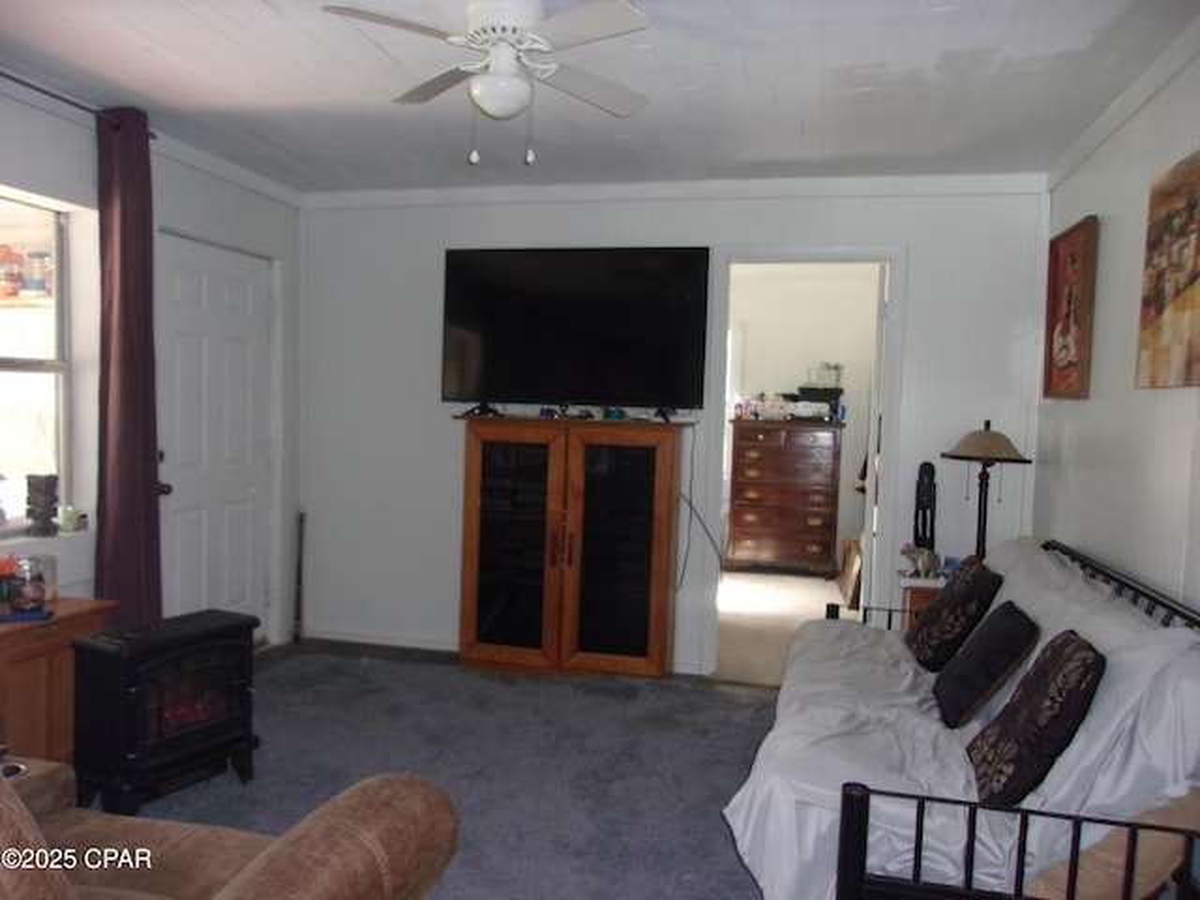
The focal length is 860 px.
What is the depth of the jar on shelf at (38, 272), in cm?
340.0
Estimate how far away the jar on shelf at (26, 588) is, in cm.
286.1
